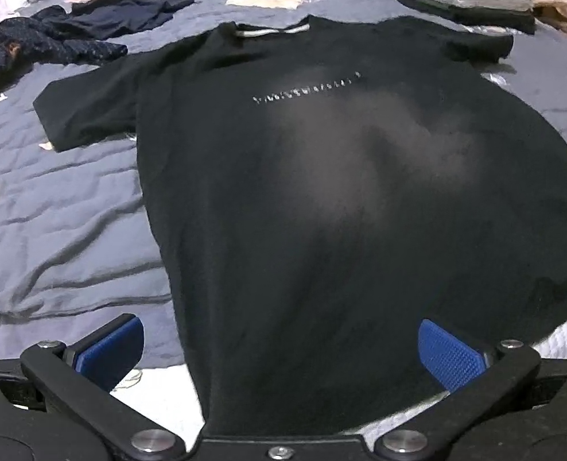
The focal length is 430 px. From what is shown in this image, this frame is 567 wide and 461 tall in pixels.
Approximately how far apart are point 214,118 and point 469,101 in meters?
0.329

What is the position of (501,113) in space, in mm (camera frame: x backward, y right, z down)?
(-483, 278, -146)

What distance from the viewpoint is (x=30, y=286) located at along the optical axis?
328 mm

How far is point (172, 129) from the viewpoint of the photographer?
478mm

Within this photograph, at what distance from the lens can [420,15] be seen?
34.30 inches

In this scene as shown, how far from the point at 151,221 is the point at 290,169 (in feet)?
0.461

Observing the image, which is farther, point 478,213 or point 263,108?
point 263,108

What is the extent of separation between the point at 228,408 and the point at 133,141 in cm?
36.2

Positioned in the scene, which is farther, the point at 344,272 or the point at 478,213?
the point at 478,213

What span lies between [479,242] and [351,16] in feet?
2.338

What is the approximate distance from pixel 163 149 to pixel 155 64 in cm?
21.8

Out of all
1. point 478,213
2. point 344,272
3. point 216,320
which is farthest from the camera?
point 478,213

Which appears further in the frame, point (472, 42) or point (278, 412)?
point (472, 42)

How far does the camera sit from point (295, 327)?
0.930 ft

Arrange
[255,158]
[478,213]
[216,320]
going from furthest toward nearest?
[255,158] → [478,213] → [216,320]

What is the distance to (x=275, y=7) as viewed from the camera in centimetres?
95.7

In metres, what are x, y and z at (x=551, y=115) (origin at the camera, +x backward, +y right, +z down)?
(-0.510, 0.381, -0.160)

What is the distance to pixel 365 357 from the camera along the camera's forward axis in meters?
0.285

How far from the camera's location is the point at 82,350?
9.9 centimetres

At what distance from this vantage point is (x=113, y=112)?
50.4 cm

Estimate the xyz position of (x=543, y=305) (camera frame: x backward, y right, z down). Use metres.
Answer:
(-0.315, 0.222, 0.066)

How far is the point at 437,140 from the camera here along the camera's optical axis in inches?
17.66

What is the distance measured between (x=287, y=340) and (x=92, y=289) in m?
0.179
